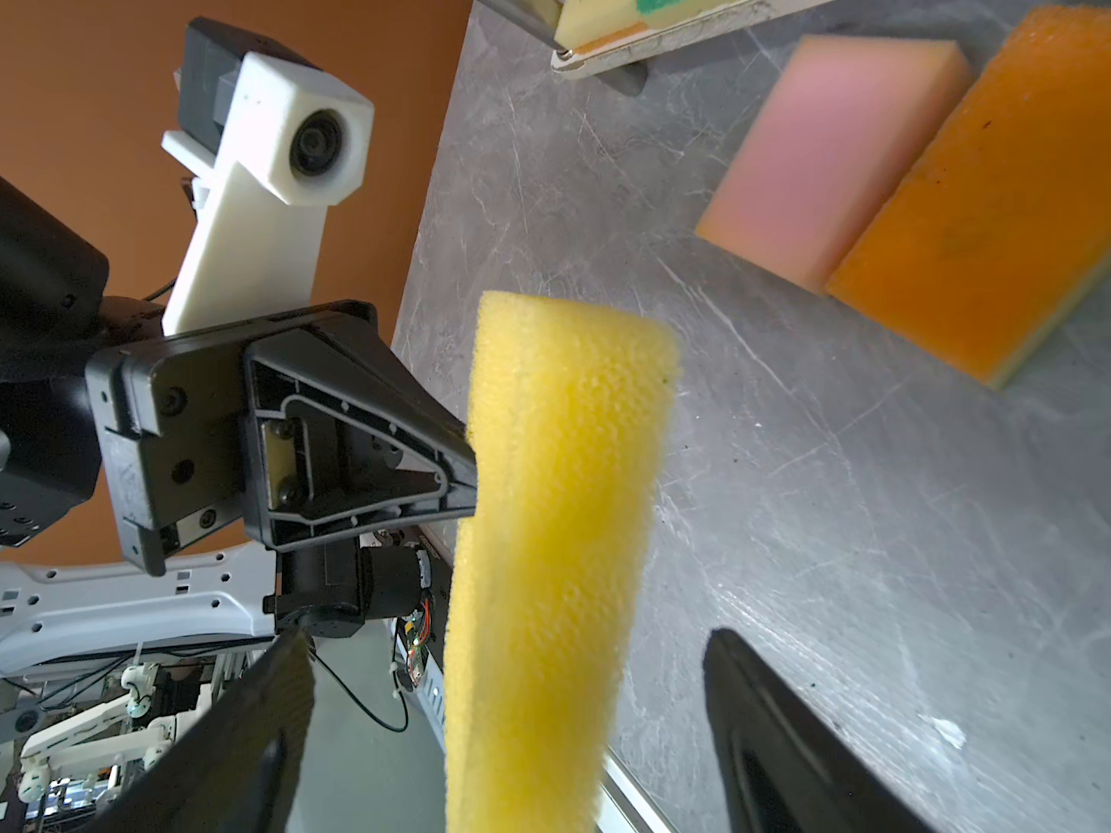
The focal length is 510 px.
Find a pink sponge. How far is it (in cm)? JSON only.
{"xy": [864, 96], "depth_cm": 22.0}
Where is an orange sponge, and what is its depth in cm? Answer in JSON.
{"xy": [1106, 105], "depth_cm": 16.7}
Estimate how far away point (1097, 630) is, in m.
0.164
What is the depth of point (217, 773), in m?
0.066
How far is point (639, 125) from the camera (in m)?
0.377
